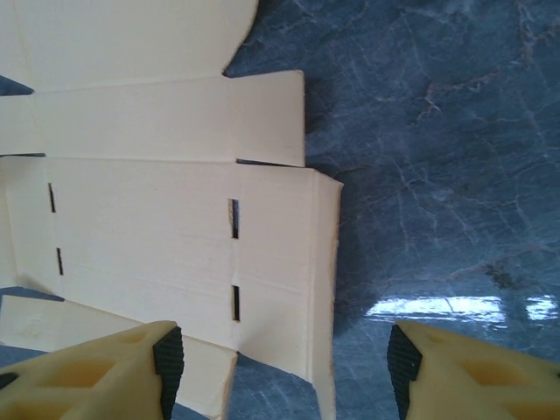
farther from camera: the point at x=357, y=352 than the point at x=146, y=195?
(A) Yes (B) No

B

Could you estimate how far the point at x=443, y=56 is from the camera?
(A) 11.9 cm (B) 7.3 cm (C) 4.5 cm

A

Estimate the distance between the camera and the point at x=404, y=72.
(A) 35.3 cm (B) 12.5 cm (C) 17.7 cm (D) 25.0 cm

B

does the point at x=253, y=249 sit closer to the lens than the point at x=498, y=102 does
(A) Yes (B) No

B

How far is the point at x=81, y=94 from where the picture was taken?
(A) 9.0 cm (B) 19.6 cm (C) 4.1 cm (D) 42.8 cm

B

